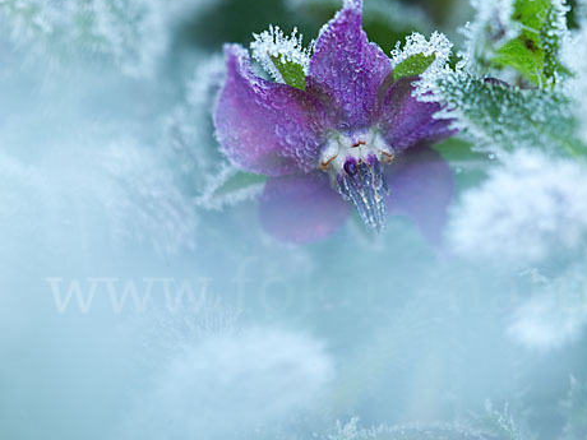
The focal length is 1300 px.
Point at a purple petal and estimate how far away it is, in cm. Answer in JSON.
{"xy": [349, 66], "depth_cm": 12.5}
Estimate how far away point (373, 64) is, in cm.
12.6
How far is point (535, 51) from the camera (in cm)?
12.4
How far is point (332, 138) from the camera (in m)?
0.132
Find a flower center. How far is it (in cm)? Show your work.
Location: (359, 171)
Edges: (346, 133), (379, 230)
Apparent span = √((379 − 346)² + (230 − 133)²) = 102 px
Physical span ≈ 1.0 cm
Depth = focal length × physical span ÷ apparent span = 1300 × 1.0 ÷ 102 = 12.7 cm
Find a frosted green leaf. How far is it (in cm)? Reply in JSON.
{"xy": [505, 114], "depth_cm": 11.9}
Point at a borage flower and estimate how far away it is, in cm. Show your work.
Location: (334, 126)
Edges: (227, 80), (449, 172)
Apparent span = √((449 − 227)² + (172 − 80)²) = 240 px
Physical span ≈ 2.4 cm
Depth = focal length × physical span ÷ apparent span = 1300 × 2.4 ÷ 240 = 13.0 cm
